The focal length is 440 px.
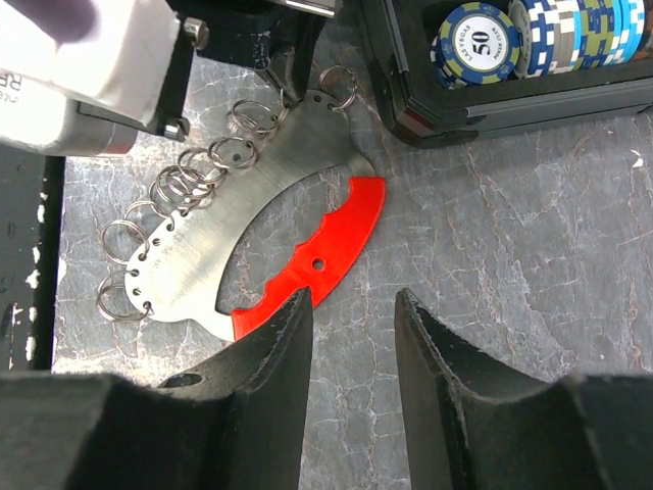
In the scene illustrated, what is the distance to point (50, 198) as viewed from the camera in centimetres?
23.3

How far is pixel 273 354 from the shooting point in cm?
9.0

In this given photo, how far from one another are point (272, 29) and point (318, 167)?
4.67 inches

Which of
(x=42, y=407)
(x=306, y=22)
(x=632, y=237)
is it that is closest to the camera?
(x=42, y=407)

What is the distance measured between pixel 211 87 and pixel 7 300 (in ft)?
0.486

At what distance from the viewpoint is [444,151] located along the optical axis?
0.251 m

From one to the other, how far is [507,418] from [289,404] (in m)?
0.060

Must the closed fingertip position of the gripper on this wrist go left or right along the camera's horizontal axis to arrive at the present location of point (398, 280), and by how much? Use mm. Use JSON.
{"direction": "right", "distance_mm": 31}

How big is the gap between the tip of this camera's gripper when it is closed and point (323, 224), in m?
0.095

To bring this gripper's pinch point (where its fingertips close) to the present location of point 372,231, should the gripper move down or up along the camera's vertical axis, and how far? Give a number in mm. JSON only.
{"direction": "up", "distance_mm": 25}

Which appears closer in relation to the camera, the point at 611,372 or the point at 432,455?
the point at 432,455

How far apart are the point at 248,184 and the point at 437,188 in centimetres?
10.5

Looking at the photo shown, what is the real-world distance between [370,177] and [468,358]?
6.65 inches

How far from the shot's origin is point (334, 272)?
23.6 centimetres

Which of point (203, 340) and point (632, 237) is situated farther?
point (632, 237)

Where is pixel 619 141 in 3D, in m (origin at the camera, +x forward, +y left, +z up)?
(0.260, -0.182, 0.065)

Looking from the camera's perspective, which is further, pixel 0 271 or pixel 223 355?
pixel 0 271

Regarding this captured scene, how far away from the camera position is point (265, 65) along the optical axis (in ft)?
0.433

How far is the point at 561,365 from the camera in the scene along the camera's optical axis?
0.244 m

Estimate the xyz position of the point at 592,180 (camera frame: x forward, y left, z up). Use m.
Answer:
(0.256, -0.162, 0.040)

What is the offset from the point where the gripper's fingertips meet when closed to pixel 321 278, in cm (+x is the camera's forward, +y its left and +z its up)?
(8.6, 1.1, 0.0)

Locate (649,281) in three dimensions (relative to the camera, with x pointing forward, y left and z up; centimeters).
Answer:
(25.3, -19.7, -2.2)

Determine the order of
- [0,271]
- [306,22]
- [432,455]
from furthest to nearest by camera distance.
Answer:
[0,271] → [306,22] → [432,455]

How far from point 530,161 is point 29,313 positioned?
282 mm

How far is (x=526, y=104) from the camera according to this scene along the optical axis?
0.197 m

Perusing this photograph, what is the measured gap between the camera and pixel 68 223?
0.762 feet

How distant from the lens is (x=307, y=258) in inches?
9.31
